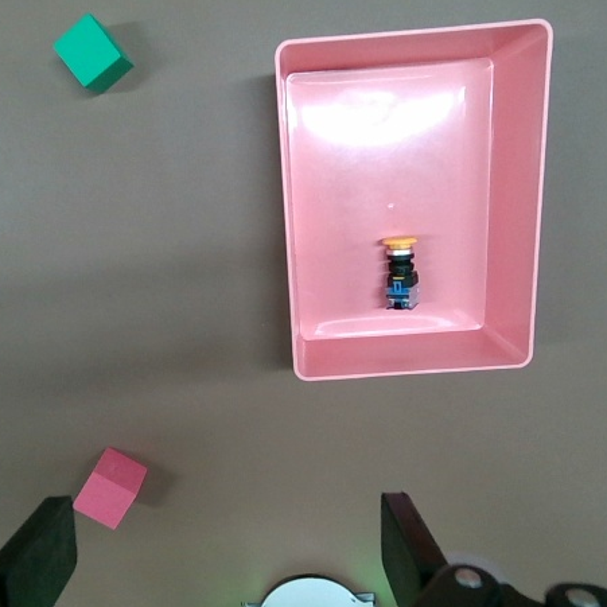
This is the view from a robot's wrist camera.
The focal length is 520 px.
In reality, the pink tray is 26 cm wide.
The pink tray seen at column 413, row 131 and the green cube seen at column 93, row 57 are 34 cm apart.
